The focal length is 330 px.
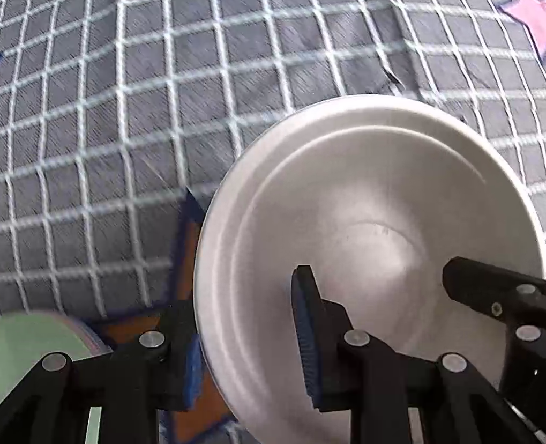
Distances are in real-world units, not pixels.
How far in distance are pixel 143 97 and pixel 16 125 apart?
0.456 ft

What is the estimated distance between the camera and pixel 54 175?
0.754ft

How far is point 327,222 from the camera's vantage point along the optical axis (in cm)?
14.6

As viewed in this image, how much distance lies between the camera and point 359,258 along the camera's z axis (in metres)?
0.149

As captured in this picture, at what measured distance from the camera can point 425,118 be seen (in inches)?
4.87

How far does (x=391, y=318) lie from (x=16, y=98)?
350 mm

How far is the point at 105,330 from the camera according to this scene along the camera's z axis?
227 millimetres

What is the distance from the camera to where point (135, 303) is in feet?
0.742

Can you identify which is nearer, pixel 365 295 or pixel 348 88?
pixel 365 295

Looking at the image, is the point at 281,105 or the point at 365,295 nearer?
the point at 365,295

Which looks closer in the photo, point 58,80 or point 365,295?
point 365,295

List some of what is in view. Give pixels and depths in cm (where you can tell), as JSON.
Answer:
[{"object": "white bowl", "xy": [369, 235], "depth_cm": 15.0}, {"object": "pale green plate", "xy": [27, 358]}, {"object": "grey checked tablecloth", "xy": [182, 53], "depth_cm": 23.1}]

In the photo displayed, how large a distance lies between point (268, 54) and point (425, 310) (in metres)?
0.208

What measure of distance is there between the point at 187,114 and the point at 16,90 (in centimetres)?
18.7

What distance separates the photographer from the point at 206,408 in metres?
0.213

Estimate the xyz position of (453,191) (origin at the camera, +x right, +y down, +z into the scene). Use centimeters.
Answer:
(8.4, -1.2, 13.7)

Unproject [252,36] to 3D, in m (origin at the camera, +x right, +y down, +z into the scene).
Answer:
(-0.015, -0.146, 0.231)

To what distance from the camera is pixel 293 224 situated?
139mm
